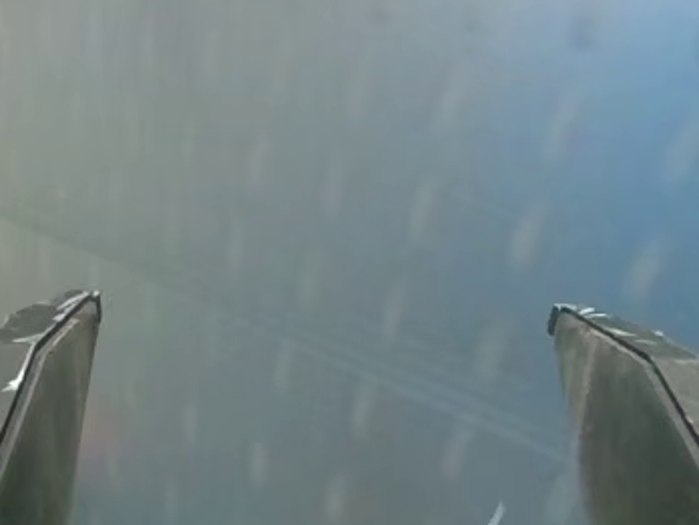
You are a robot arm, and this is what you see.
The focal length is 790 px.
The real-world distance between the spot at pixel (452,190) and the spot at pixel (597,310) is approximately 0.04 m.
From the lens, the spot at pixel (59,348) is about 0.10 m away.
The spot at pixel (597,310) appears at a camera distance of 0.17 m.
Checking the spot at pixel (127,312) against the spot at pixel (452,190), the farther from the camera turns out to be the spot at pixel (127,312).
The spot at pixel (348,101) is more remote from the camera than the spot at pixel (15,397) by 0.11 m.
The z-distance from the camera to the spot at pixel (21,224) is 0.26 m.
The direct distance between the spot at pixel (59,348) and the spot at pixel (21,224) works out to 0.17 m.
